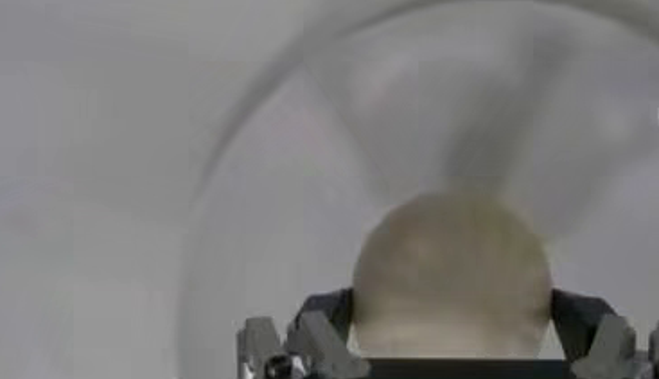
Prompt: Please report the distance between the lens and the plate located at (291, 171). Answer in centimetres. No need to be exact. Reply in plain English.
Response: Approximately 30 cm.

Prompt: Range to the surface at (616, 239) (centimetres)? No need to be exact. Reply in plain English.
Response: 30 cm.

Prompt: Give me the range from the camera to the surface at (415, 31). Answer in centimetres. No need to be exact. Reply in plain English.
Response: That's 28 cm.

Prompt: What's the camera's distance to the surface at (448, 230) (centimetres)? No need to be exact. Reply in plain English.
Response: Maybe 22 cm.

